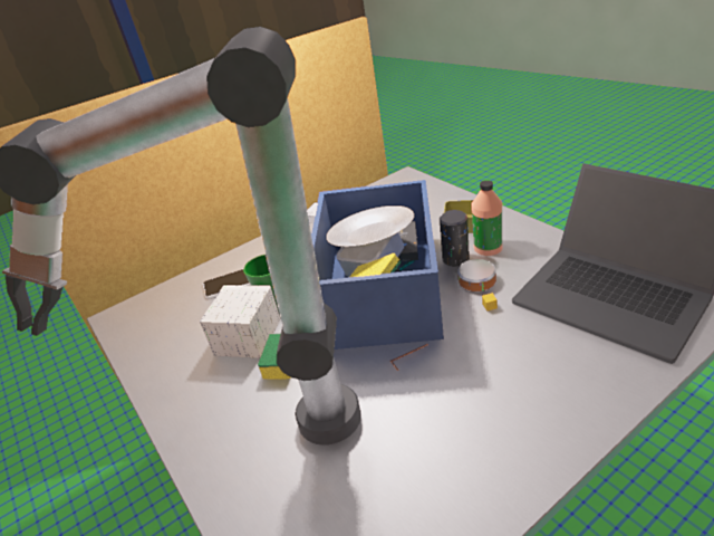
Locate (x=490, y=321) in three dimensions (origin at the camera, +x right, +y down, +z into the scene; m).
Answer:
(0.277, 0.110, 1.150)

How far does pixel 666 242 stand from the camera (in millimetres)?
1139

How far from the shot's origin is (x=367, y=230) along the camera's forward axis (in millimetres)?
1268

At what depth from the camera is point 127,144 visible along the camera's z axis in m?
0.718

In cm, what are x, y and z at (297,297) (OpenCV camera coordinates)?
(-8.6, 4.2, 80.6)

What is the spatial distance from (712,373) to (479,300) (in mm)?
1052

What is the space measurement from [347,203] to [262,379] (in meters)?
0.486

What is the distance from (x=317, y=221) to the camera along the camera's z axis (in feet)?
4.120

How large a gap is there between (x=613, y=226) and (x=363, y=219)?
0.559 metres

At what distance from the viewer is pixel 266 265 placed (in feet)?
4.265

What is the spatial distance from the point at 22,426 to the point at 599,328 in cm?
199.3

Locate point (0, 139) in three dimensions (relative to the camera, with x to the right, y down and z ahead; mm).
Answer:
(-782, -283, 1255)

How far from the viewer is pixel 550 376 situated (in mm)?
1004

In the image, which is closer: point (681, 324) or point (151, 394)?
point (681, 324)

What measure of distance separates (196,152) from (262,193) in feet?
2.933

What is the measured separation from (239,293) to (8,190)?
0.507 metres

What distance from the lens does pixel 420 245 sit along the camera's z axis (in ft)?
4.647

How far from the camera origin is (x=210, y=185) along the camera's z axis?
1583 millimetres

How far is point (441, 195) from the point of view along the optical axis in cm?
161.3
